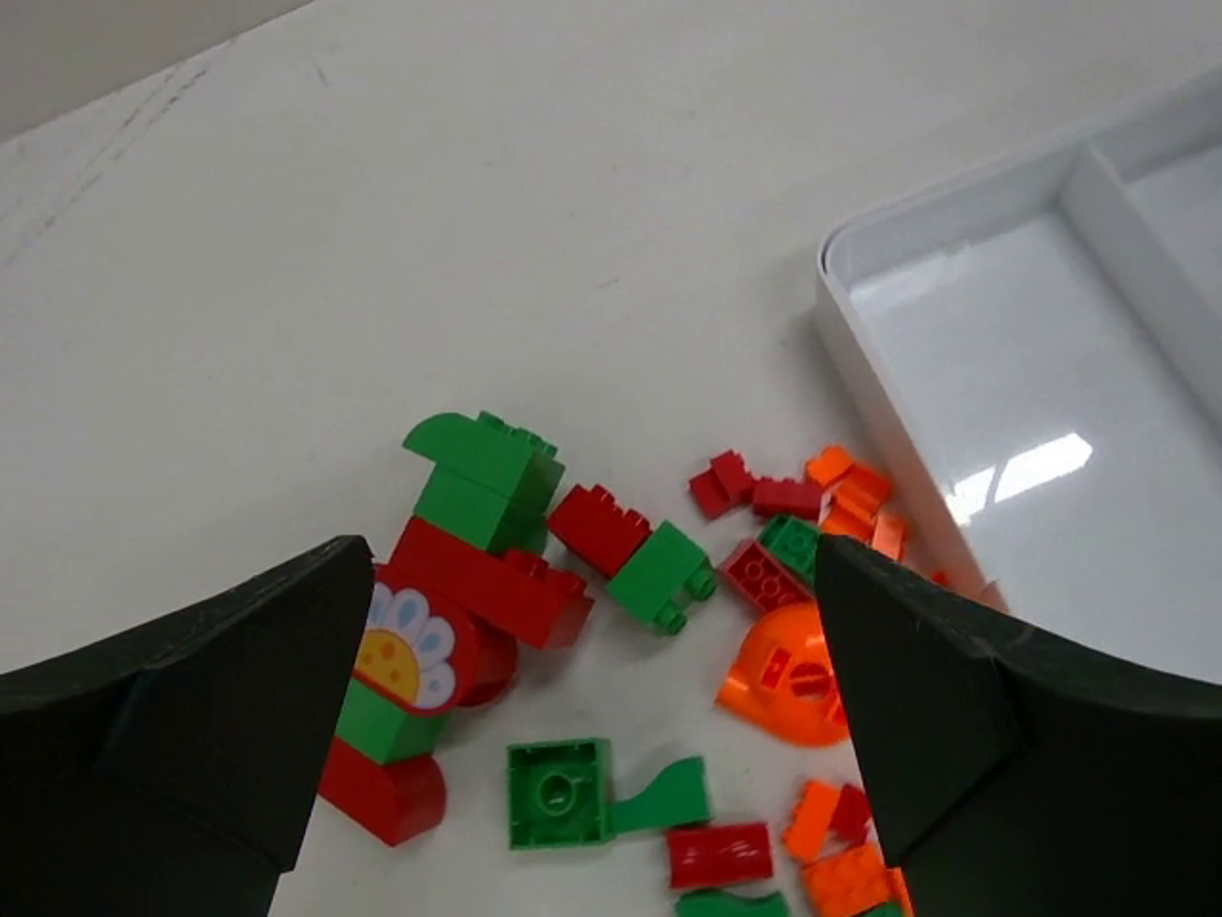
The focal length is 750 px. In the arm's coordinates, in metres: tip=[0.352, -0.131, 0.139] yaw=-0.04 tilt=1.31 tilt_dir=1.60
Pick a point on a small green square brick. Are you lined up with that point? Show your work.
Small green square brick: pixel (791, 539)
Spot straight below the gripper: (689, 655)
Error right in the picture ≈ 0.039 m
Error up in the picture ≈ 0.035 m
Picture right, in the arm's axes = (cos(yaw), sin(yaw)) = (cos(-0.04), sin(-0.04)) = (0.999, -0.040)
Picture up, in the arm's axes = (-sin(yaw), cos(yaw)) = (0.040, 0.999)
Move = error right * picture right + error up * picture up = 0.039 * (0.999, -0.040) + 0.035 * (0.040, 0.999) = (0.040, 0.033) m
New position = tip + move = (0.352, -0.131) + (0.040, 0.033) = (0.392, -0.098) m
Length of the move = sqrt(0.040^2 + 0.033^2) = 0.052 m
Lined up (within 0.02 m)? 0.052 >= 0.02, so no
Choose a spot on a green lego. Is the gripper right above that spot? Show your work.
Green lego: pixel (558, 778)
Spot straight below the gripper: (689, 655)
Error right in the picture ≈ -0.042 m
Error up in the picture ≈ -0.041 m
Picture right, in the arm's axes = (cos(yaw), sin(yaw)) = (cos(-0.04), sin(-0.04)) = (0.999, -0.040)
Picture up, in the arm's axes = (-sin(yaw), cos(yaw)) = (0.040, 0.999)
Move = error right * picture right + error up * picture up = -0.042 * (0.999, -0.040) + (-0.041) * (0.040, 0.999) = (-0.044, -0.039) m
New position = tip + move = (0.352, -0.131) + (-0.044, -0.039) = (0.308, -0.170) m
Length of the move = sqrt((-0.044)^2 + (-0.039)^2) = 0.059 m
Lined up (within 0.02 m)? 0.059 >= 0.02, so no
